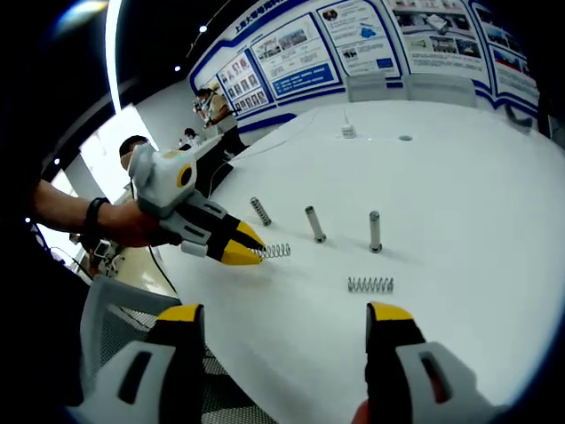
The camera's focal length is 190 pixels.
### Need the farther of the point at <323, 188> and the point at <232, 339> from the camera. Tell me briefly.
Looks like the point at <323, 188>.

### Need the farther of the point at <155, 118> and the point at <243, 203> from the camera. Tell me briefly.
Looks like the point at <155, 118>.

### Need the farther of the point at <286, 139> and the point at <322, 90> from the camera. Tell me briefly.
Looks like the point at <322, 90>.

### Compute the depth of the point at <181, 93> in camera coordinates. Tell me briefly.
That's 352.2 centimetres.

